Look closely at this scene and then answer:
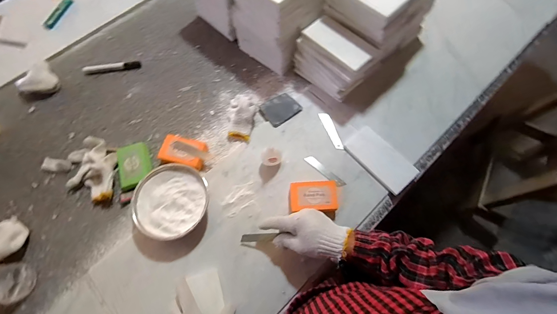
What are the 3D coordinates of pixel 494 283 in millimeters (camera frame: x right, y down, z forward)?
(194, 114, 243)

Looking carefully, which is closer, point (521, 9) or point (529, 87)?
point (521, 9)

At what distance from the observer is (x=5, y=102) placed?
686mm

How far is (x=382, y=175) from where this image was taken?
584mm

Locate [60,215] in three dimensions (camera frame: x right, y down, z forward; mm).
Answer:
(-476, 127, 591)

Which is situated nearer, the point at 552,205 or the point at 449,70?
the point at 449,70

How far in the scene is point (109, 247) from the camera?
561 mm

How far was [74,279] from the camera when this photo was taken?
0.538 metres

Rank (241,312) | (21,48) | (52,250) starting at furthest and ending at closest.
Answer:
(21,48) → (52,250) → (241,312)

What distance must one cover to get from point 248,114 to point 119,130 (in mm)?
330

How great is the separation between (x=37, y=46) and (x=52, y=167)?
40.6 cm

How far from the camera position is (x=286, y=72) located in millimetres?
705

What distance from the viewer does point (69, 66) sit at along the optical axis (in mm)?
716

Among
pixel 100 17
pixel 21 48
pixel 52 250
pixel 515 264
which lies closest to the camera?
pixel 515 264

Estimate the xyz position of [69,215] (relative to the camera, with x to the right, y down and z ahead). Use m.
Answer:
(-0.455, 0.127, 0.587)

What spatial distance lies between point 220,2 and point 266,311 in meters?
0.702

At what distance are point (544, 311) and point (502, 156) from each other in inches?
68.14

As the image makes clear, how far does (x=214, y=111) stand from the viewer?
0.672 m

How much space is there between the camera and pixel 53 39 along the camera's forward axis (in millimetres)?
790

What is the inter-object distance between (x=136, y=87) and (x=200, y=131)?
0.741ft

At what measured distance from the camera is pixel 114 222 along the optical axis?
1.906 feet

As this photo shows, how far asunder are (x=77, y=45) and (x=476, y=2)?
1130 millimetres

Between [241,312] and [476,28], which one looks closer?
[241,312]
